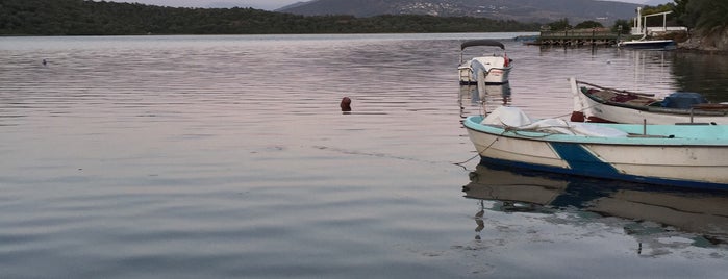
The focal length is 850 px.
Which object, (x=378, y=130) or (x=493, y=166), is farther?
(x=378, y=130)

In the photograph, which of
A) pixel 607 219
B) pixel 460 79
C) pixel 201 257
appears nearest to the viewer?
pixel 201 257

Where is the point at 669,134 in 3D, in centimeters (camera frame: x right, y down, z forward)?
(628, -10, 1747)

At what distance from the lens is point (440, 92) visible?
39.1 metres

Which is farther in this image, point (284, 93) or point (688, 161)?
point (284, 93)

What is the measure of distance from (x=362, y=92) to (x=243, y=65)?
31374 millimetres

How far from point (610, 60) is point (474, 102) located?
43329 mm

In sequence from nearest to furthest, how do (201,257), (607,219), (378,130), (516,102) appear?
(201,257) → (607,219) → (378,130) → (516,102)

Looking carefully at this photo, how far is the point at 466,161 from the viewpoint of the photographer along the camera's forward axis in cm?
1902

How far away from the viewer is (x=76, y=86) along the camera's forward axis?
1698 inches

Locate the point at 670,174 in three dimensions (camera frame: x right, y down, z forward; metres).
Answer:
(5.60, 0.64, 15.53)

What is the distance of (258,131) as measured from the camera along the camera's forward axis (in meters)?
24.4

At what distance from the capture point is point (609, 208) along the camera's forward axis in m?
14.3

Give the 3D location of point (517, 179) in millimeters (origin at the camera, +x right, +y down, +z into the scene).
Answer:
(3061, 802, 16984)

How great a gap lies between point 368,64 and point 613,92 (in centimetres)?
4522

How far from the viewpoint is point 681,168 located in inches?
603

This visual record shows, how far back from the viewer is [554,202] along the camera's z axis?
14.8 meters

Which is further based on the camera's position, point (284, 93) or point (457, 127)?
point (284, 93)

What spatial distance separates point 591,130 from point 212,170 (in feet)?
25.7

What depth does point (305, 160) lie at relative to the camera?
19.1m

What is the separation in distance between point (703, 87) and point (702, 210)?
100ft

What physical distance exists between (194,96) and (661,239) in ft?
90.8

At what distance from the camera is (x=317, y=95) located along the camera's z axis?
122ft
